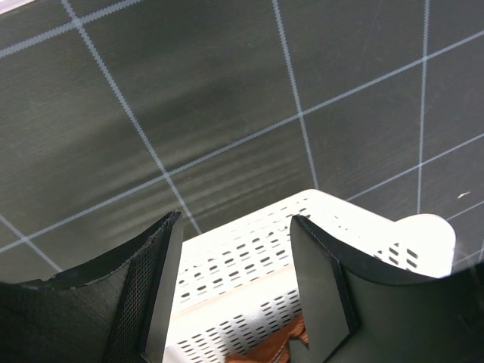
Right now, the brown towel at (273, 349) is 225 millimetres from the gripper tips.
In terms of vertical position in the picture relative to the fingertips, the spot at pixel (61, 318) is further down.
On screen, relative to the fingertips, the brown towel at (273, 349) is lower.
